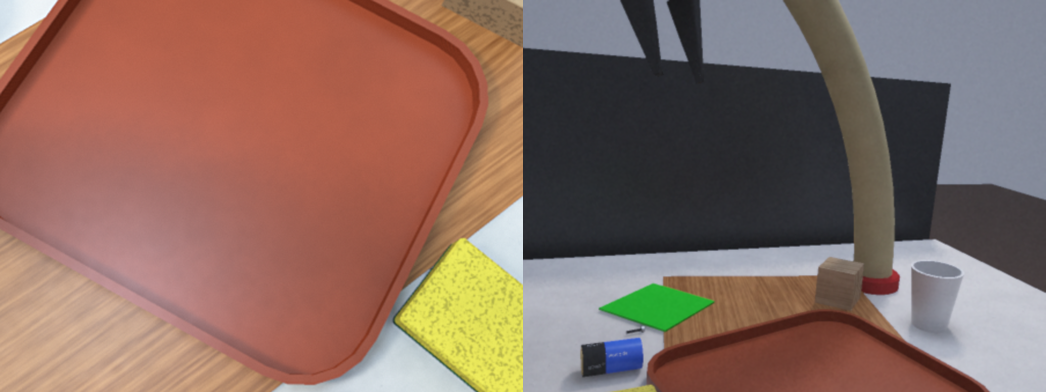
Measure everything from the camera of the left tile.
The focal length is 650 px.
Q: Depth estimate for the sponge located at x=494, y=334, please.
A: 40.2 centimeters, roughly.
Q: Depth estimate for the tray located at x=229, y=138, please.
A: 45.3 centimeters, roughly.
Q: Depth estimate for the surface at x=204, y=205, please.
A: 44.1 centimeters, roughly.
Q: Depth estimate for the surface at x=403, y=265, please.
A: 41.9 centimeters, roughly.
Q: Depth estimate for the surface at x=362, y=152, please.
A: 45.3 centimeters, roughly.
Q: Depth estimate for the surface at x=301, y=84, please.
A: 46.4 centimeters, roughly.
